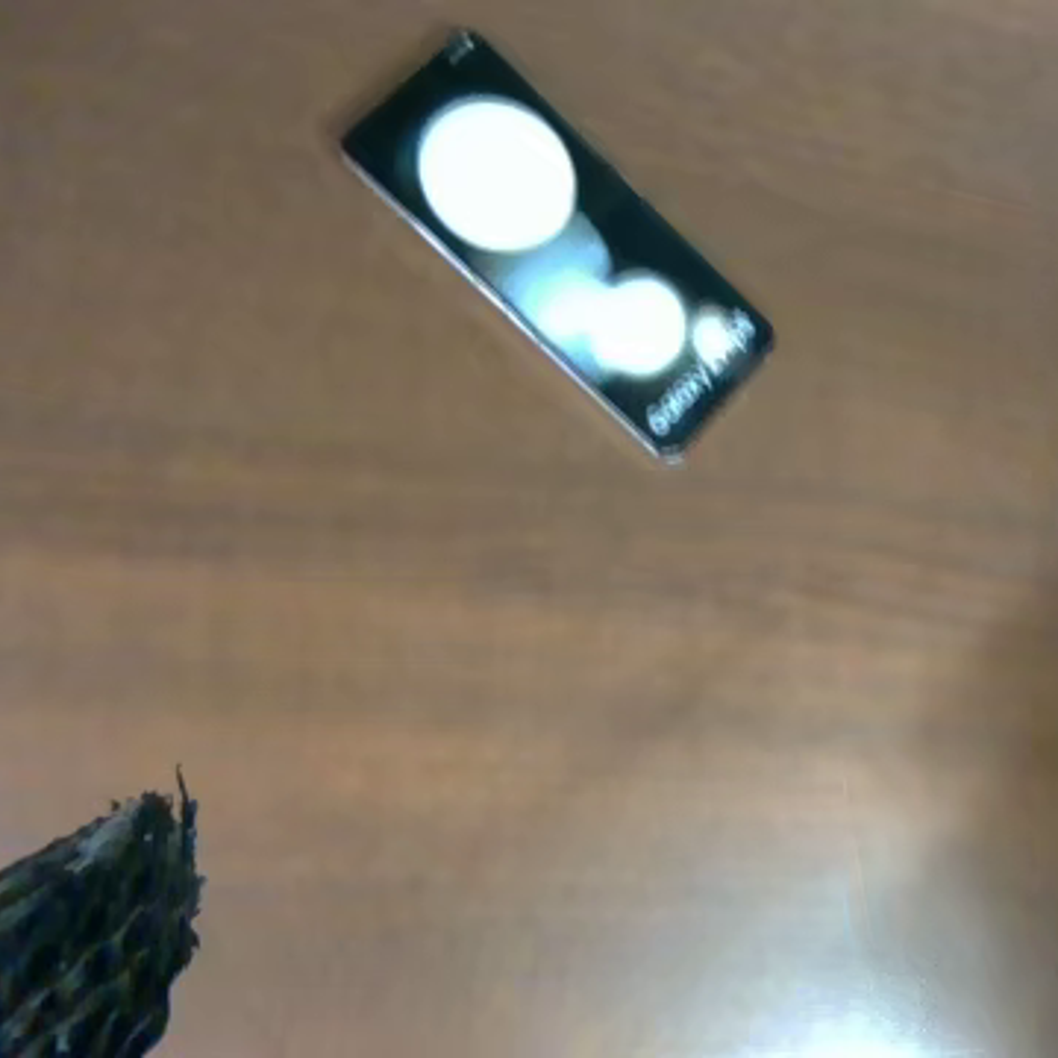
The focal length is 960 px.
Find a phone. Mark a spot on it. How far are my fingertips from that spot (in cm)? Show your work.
Where the fingertips would meet: at (647, 867), depth ≈ 9.5 cm
Phone: at (474, 160), depth ≈ 35.0 cm
Forward = object depth - fingertip depth = 35.0 - 9.5 = 25.5 cm
Right of the fingertips ≈ -6.6 cm
Down from the fingertips ≈ -17.0 cm
Total distance = √(forward² + right² + down²) = √(25.5² + (-6.6)² + (-17.0)²) = 31.3 cm
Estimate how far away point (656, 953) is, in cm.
34.4
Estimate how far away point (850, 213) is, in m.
0.40
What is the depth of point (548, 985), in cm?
33.1
